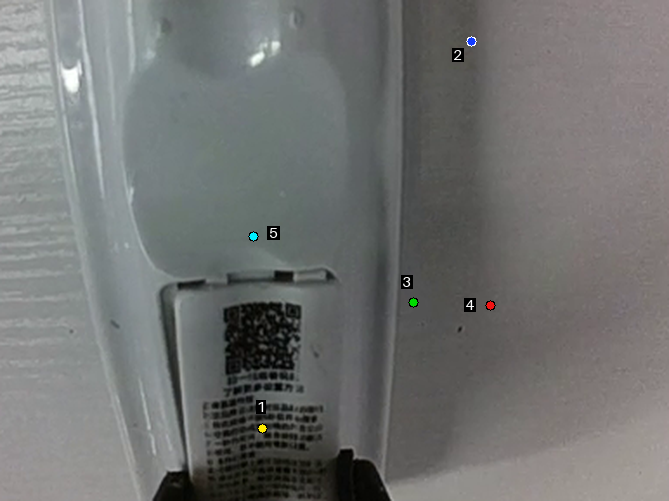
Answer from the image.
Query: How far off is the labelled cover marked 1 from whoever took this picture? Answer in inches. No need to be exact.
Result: 3 in
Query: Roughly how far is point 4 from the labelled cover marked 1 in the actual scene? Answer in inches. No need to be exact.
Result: 2 in
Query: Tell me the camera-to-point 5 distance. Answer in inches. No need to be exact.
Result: 3 in
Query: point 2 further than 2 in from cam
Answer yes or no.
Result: Yes
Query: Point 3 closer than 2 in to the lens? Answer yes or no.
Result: No
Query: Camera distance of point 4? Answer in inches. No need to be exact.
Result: 5 in
